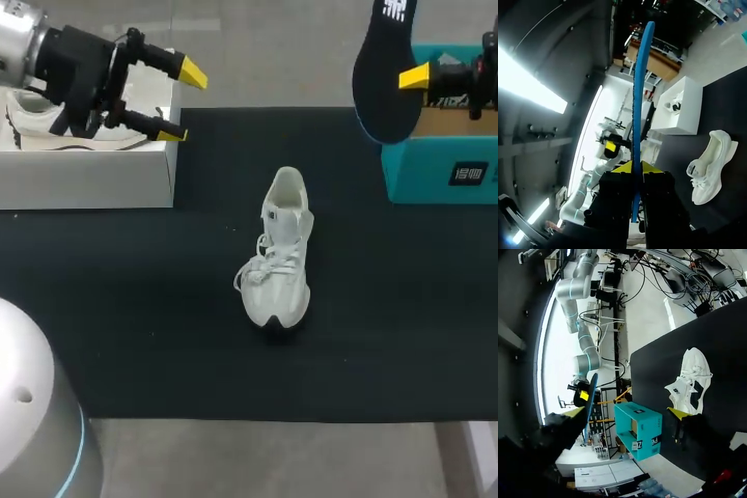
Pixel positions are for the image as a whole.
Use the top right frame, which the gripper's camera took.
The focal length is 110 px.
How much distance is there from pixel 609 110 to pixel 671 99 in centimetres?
429.3

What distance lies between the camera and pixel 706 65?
1474mm

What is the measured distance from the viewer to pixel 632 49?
285.4 cm

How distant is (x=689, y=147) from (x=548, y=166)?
198.75 inches

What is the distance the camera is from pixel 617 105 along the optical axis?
4904 millimetres

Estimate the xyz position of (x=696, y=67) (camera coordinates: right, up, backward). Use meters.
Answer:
(1.644, 1.319, -1.844)

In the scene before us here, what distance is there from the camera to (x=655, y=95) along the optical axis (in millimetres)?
4481

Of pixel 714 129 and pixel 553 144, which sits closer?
pixel 714 129

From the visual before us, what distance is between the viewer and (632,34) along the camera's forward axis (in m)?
2.509

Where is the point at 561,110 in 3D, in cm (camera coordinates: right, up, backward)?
(-142.8, 30.8, -228.9)

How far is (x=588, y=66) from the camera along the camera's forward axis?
4371 mm

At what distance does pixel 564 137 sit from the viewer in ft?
13.478

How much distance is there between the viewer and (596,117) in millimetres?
4909

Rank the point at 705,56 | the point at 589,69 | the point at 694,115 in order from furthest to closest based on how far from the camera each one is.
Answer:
the point at 589,69 → the point at 705,56 → the point at 694,115

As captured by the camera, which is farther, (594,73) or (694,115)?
(594,73)

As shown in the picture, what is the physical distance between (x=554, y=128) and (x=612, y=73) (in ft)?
11.685

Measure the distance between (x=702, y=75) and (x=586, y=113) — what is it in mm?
4647
